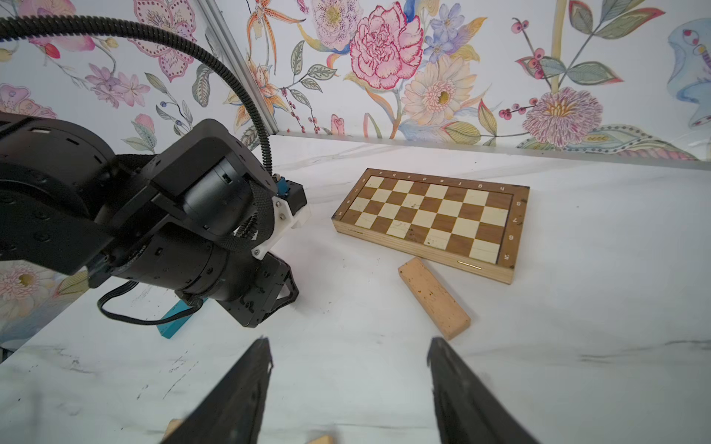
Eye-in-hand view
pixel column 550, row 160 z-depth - 0.374 meters
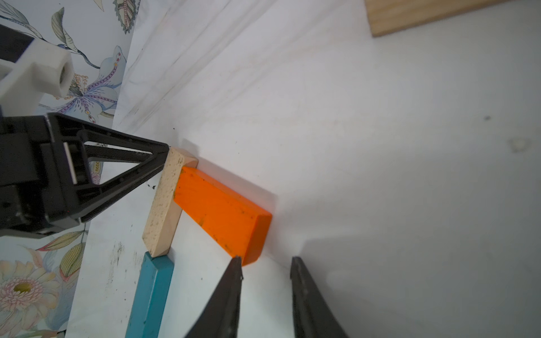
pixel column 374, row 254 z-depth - 0.077 meters
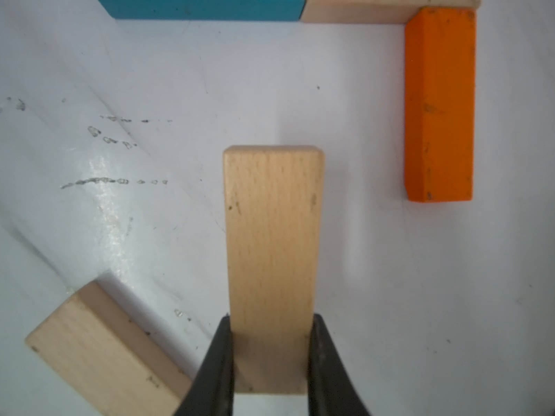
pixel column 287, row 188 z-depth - 0.070 meters
